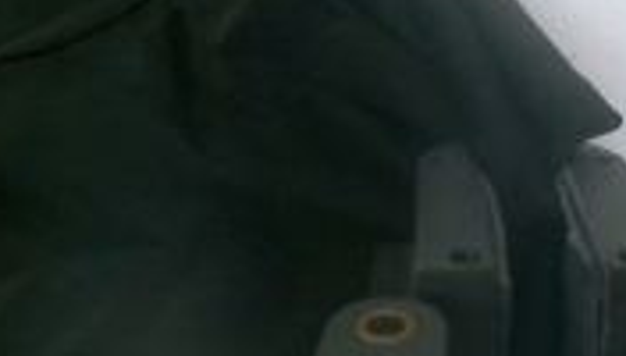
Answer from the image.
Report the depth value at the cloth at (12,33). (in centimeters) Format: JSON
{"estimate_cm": 18.1}
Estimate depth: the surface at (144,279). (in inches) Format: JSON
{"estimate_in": 5.5}
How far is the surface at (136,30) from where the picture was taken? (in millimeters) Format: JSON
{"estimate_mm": 170}
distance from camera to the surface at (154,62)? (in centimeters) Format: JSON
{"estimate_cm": 16.6}
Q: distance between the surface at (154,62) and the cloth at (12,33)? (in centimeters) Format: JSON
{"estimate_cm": 3.7}
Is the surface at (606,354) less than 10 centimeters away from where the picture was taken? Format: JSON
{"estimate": true}
